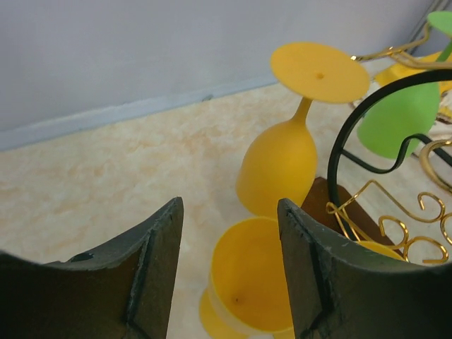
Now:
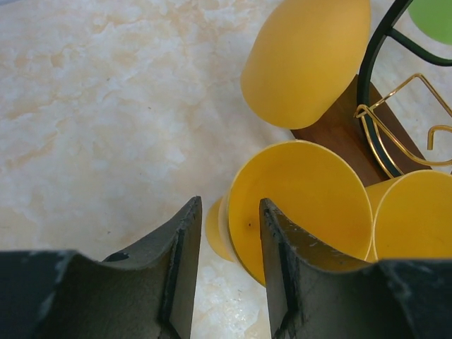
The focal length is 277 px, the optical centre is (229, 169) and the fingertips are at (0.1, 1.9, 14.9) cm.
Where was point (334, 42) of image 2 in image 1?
[292, 159]
